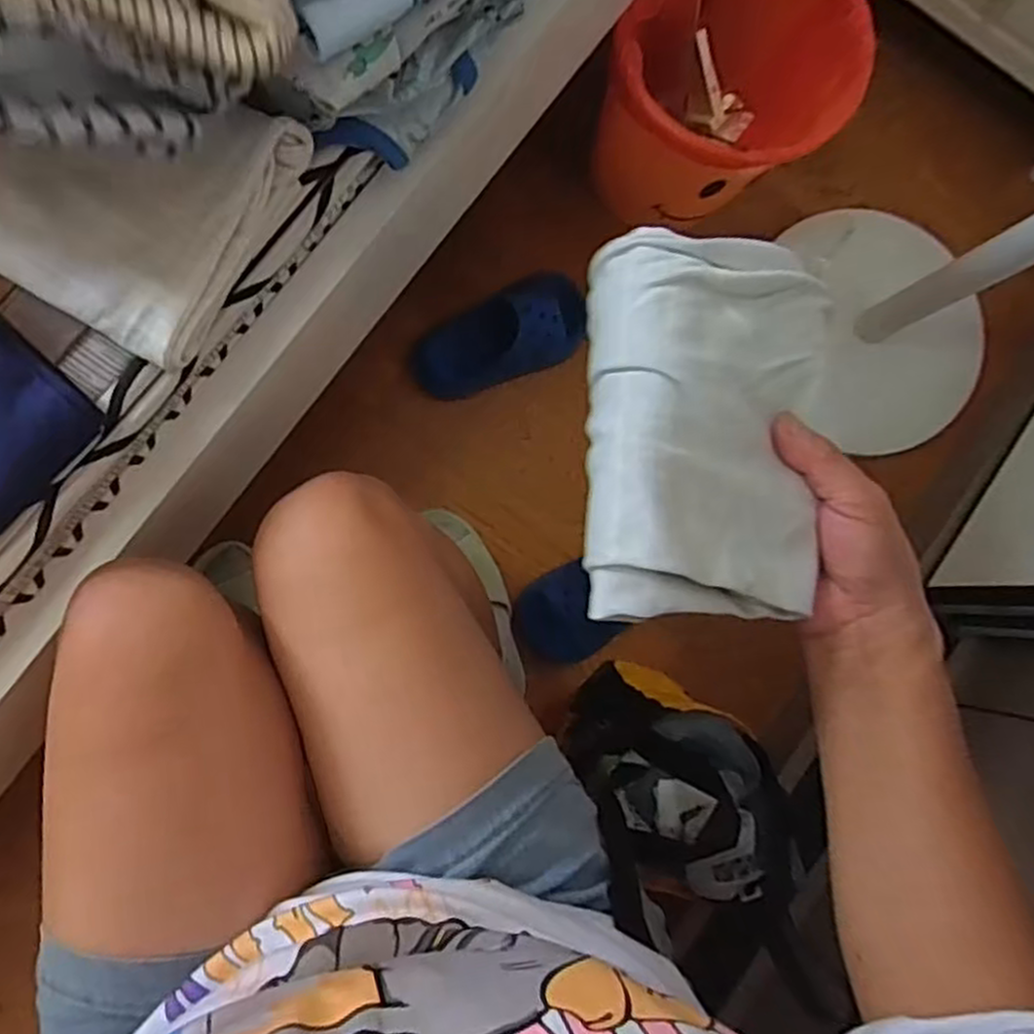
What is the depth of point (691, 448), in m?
0.333
